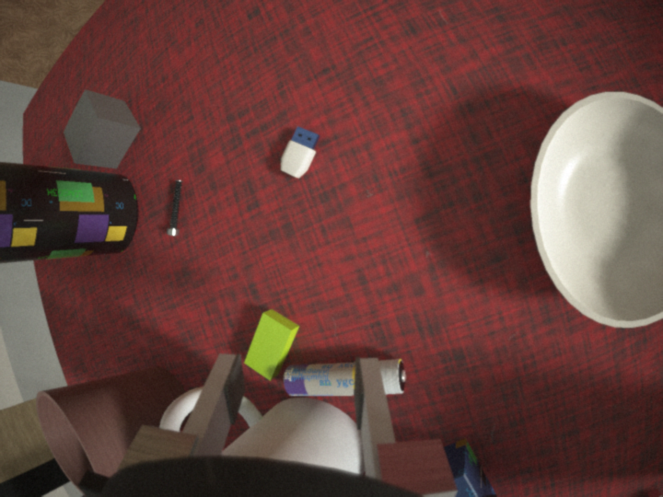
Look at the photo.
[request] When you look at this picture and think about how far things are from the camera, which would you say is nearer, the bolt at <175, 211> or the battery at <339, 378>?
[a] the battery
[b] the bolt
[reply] a
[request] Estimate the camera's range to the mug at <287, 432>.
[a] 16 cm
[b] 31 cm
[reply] a
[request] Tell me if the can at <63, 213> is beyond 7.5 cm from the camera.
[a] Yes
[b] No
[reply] a
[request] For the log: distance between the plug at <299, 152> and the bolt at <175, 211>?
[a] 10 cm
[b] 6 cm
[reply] a
